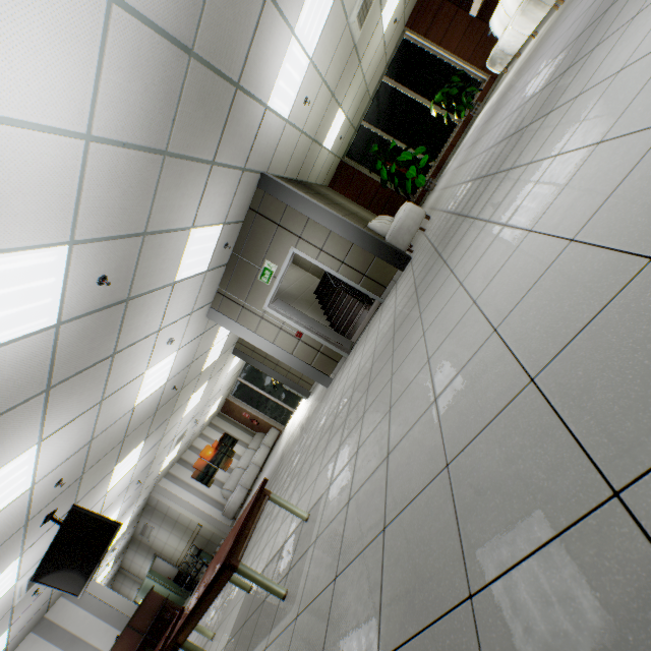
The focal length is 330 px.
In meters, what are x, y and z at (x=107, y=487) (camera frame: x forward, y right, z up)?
(7.67, -5.14, -3.82)

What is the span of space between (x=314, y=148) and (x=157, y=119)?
5.68 m

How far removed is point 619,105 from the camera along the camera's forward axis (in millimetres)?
1694

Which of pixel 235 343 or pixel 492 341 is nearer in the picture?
pixel 492 341

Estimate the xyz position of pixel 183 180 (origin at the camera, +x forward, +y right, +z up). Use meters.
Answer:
(4.21, -1.84, 1.88)

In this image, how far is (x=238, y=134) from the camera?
480cm

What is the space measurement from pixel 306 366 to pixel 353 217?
3.64 metres

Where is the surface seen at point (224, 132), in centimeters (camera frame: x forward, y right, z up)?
(446, -139, 264)

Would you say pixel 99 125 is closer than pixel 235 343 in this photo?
Yes

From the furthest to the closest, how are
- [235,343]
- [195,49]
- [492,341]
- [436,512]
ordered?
[235,343], [195,49], [492,341], [436,512]

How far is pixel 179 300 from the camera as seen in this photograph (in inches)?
233

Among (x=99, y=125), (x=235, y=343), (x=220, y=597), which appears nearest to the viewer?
(x=99, y=125)

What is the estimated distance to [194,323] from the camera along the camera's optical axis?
720cm

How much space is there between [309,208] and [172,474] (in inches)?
477

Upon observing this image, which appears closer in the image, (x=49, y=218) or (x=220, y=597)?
(x=49, y=218)

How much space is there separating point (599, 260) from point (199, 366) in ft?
30.9

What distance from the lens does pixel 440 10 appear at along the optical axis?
956cm

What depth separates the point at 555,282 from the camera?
1.37 m

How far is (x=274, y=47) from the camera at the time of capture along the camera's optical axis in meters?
4.45

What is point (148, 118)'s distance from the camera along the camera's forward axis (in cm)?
321

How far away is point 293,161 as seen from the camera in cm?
739

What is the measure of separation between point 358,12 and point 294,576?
873cm

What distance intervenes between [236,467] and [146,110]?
1424 centimetres
